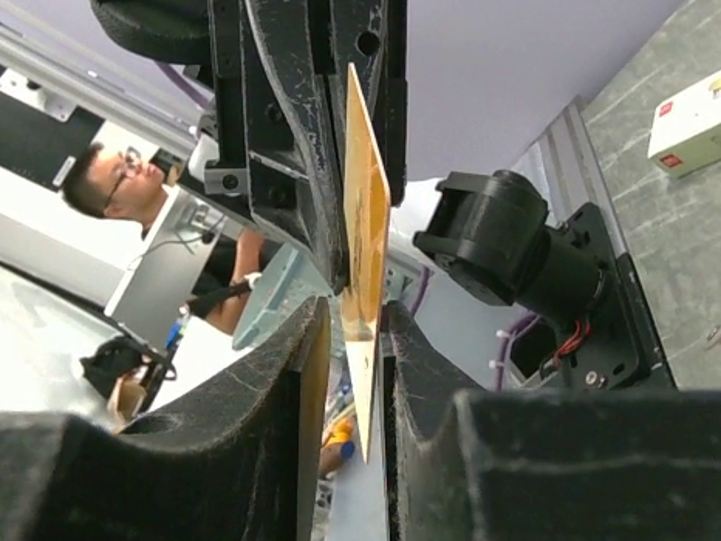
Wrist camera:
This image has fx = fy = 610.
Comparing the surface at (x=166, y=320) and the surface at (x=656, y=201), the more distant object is the surface at (x=166, y=320).
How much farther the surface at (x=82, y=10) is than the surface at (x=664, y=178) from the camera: 21.6cm.
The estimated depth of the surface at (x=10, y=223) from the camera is 293.6cm.
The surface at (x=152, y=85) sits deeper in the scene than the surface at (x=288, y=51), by 56.2cm.
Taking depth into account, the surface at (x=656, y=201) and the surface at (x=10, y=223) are 312.5cm apart.
